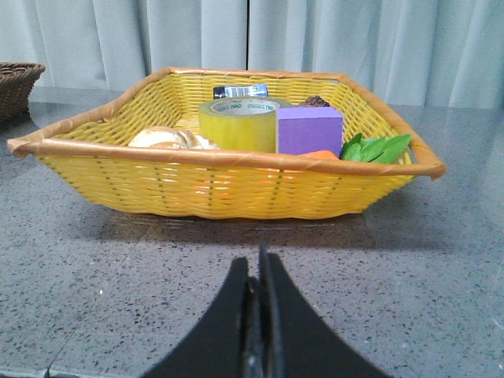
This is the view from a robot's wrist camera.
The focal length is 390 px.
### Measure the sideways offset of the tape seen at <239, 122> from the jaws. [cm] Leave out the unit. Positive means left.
+1.6

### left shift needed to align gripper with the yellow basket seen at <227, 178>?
Yes

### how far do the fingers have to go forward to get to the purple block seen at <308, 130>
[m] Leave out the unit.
0.251

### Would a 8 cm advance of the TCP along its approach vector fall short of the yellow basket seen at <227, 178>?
Yes

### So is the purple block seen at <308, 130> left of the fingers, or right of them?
right

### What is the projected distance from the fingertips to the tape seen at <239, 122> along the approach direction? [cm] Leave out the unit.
30.3

